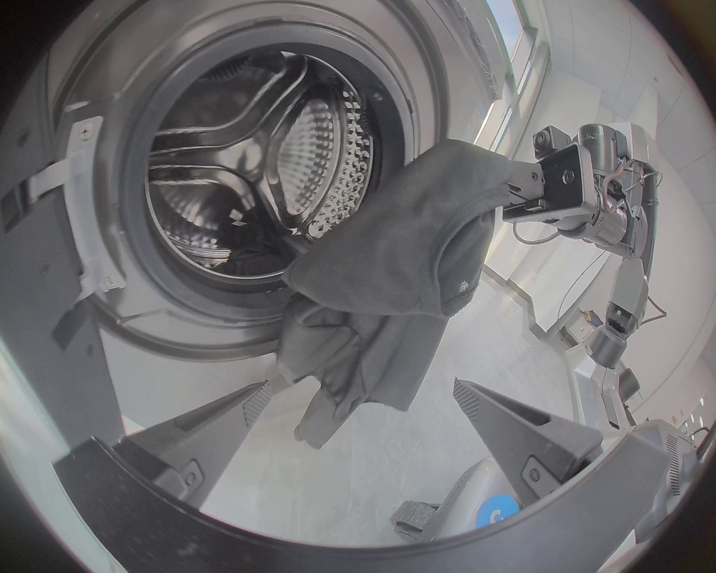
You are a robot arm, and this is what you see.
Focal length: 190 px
Of the two, the point at (287, 135) and the point at (406, 423), which is closest to the camera?

point at (287, 135)

Of the two, the point at (335, 325) and the point at (455, 323), which is closest to the camera?

point at (335, 325)

I want to know how far the point at (326, 299) is from the camera. In cm, please. Leave out the unit.

14.8

depth from camera for the point at (443, 419)
In cm, please. Leave out the unit.

52.6

Find the distance between the point at (280, 149) and the camera. In cm, please. Leave out the unit.

35.1

